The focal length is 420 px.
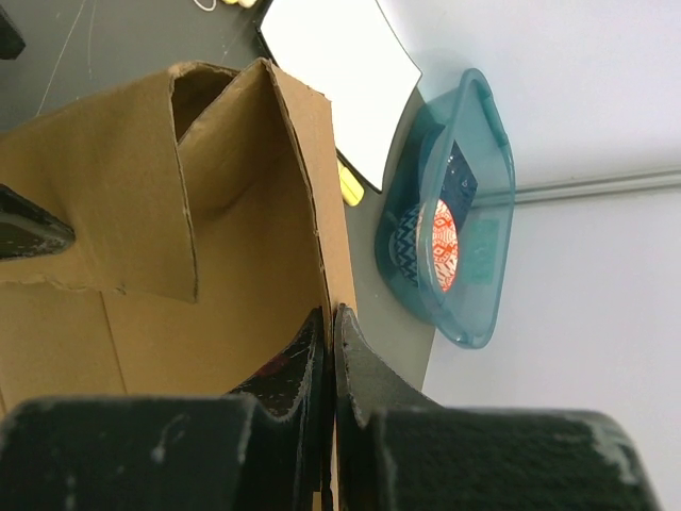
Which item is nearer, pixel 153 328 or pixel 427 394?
pixel 153 328

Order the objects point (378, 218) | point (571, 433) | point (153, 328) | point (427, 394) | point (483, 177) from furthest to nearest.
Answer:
point (483, 177), point (427, 394), point (378, 218), point (153, 328), point (571, 433)

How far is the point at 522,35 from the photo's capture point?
54.3 cm

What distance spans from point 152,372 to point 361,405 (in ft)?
0.57

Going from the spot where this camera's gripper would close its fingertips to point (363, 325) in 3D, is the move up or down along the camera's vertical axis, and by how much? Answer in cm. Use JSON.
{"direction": "down", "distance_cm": 5.5}

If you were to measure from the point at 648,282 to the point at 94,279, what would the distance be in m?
0.66

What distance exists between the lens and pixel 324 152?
0.14 metres

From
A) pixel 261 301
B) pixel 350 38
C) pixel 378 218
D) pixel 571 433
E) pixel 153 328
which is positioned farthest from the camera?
pixel 378 218

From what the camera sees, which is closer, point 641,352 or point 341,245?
point 341,245

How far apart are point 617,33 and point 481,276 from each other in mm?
353

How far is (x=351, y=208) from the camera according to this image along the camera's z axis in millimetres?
469

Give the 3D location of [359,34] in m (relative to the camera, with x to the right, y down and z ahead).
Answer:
(0.021, -0.251, 0.463)

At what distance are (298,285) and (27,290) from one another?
0.504 ft

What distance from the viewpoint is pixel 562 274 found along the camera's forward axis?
0.64 metres

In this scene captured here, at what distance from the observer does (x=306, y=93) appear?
135mm

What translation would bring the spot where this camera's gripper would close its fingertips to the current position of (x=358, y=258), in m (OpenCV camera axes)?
(0.024, -0.021, 0.326)

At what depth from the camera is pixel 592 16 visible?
19.66 inches

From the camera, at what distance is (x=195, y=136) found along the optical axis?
4.97 inches

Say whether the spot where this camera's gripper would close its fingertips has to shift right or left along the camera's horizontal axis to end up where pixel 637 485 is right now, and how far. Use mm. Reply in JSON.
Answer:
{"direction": "right", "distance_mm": 25}

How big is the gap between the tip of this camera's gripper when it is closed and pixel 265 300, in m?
0.04

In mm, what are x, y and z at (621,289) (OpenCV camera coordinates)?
(396, 42, 580)

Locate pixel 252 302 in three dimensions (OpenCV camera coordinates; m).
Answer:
(-0.037, 0.019, 0.177)

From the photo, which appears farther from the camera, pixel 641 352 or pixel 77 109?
pixel 641 352

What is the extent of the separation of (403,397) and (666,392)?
1.871ft

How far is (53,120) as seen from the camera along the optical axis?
13.8 cm

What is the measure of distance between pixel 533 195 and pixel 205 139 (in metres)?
0.73

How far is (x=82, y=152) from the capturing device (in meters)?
0.13
